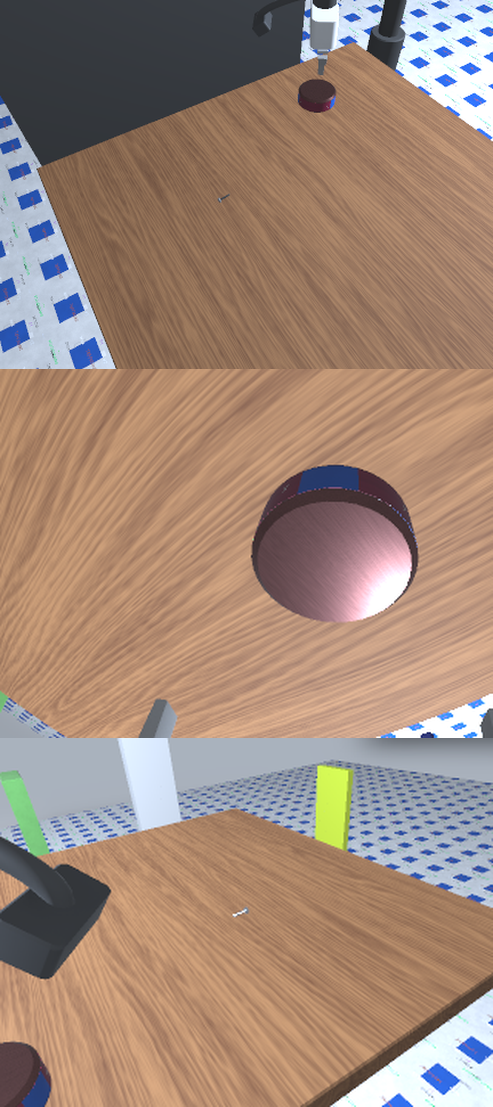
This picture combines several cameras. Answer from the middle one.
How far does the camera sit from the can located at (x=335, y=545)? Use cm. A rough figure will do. Around 17 centimetres.
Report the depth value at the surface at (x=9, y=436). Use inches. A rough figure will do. It's roughly 9 inches from the lens.
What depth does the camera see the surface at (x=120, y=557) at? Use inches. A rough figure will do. 10 inches from the camera.
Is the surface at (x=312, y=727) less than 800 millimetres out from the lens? Yes
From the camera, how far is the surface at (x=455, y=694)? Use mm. I'd say 283 millimetres.
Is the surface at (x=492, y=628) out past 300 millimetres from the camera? No
